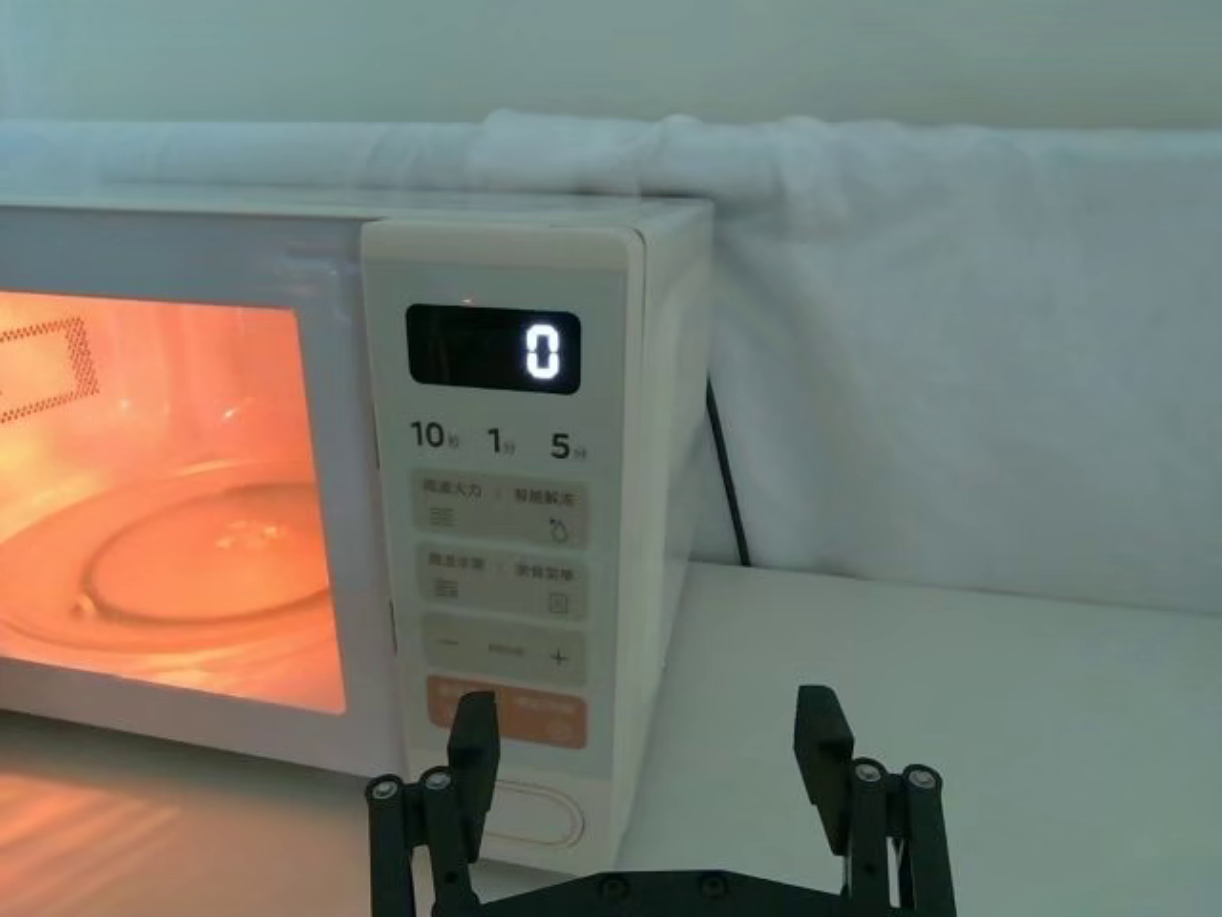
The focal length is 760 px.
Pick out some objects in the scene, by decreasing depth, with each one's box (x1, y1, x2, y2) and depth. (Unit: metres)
1. white microwave oven: [0, 187, 710, 871]; 0.535 m
2. white cloth: [0, 113, 1222, 613]; 0.466 m

